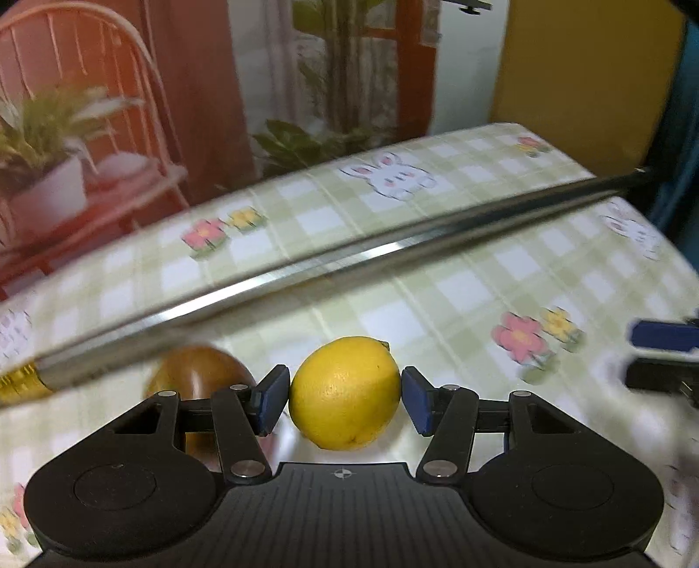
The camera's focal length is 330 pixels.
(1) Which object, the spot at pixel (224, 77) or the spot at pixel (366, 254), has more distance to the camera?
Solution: spot at pixel (224, 77)
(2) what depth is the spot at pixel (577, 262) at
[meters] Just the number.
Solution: 0.251
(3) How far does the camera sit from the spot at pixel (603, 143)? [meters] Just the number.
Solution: 0.376
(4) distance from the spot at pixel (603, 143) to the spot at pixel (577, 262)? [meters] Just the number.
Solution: 0.335
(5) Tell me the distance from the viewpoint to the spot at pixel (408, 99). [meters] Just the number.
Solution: 0.528
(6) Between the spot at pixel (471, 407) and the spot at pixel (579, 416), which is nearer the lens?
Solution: spot at pixel (471, 407)
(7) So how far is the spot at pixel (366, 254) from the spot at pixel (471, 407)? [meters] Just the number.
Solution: 0.152
